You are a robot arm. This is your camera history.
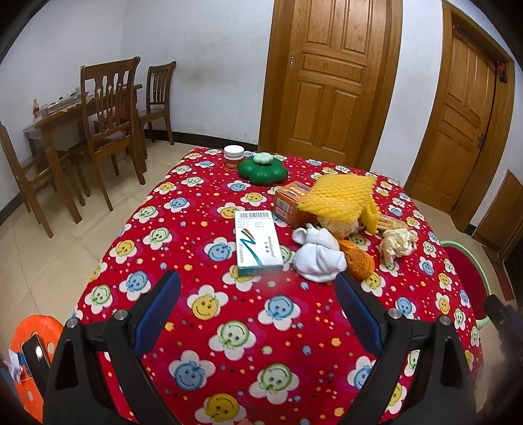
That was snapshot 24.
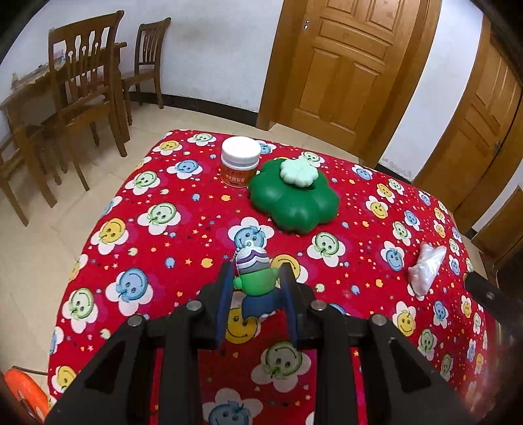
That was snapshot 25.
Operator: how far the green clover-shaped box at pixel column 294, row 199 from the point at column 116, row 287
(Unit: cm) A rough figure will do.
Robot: roughly 17 cm
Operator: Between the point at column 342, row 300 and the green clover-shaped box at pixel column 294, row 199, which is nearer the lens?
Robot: the point at column 342, row 300
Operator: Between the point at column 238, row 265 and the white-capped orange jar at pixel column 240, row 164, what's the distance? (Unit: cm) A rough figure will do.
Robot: roughly 11 cm
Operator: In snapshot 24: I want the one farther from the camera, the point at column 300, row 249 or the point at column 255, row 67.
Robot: the point at column 255, row 67
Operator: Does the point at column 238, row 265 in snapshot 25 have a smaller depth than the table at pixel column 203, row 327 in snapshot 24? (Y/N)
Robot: Y
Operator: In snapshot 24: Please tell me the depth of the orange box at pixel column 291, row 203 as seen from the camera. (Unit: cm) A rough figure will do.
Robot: roughly 26 cm
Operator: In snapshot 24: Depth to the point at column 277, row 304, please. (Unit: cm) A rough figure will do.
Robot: roughly 19 cm
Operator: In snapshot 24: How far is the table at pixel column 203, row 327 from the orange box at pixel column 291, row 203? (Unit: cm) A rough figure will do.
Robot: roughly 18 cm
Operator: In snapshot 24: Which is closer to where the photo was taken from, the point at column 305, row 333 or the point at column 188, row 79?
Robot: the point at column 305, row 333
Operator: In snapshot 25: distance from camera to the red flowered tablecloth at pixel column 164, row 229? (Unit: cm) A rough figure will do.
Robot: roughly 16 cm
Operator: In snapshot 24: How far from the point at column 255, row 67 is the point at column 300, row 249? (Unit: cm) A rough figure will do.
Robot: roughly 162 cm
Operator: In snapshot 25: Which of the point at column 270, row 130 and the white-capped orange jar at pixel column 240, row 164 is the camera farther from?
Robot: the point at column 270, row 130
